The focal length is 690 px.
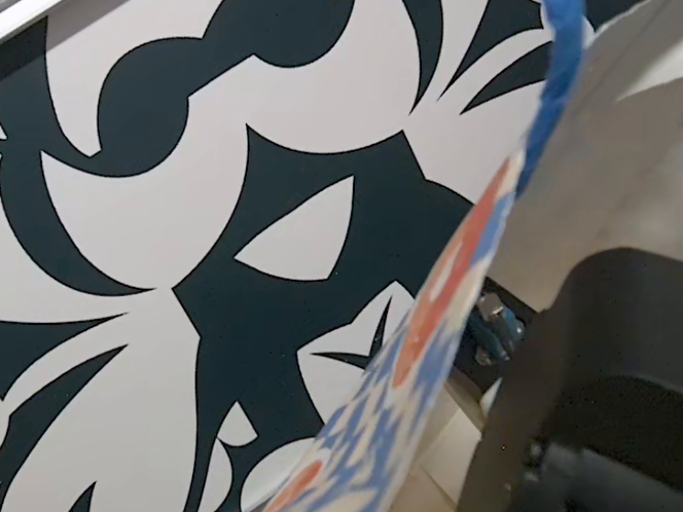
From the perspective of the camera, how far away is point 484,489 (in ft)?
0.461

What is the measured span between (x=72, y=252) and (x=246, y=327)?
6.06 inches

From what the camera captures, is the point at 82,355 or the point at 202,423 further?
the point at 202,423

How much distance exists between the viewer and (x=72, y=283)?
1.667 feet

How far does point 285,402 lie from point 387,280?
0.133 m

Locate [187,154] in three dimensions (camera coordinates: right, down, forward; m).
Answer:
(-0.122, -0.075, 0.527)

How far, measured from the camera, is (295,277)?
0.581m

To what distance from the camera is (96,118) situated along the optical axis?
492 millimetres

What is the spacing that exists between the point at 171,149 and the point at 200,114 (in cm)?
3.4

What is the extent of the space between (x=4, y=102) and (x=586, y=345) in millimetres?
459

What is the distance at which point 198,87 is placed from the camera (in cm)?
52.0

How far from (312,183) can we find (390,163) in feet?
0.234

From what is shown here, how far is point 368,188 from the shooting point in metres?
0.592

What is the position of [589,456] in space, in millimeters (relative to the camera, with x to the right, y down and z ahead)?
(41, 32, 125)

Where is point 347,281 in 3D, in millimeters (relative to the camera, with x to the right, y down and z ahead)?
(1, 19, 599)

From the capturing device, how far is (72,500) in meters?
0.537

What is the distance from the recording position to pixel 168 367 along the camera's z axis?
55.1 centimetres

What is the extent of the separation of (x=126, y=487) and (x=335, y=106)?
342mm

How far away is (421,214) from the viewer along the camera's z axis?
0.615 meters
